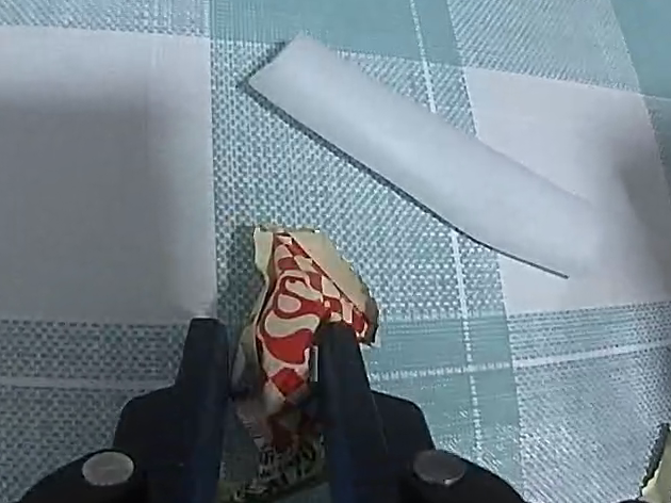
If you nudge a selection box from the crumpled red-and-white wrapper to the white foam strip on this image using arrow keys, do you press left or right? right
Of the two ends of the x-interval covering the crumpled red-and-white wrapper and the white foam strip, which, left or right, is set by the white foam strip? right
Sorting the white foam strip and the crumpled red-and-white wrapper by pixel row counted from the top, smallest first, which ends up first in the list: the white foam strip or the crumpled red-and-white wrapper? the white foam strip
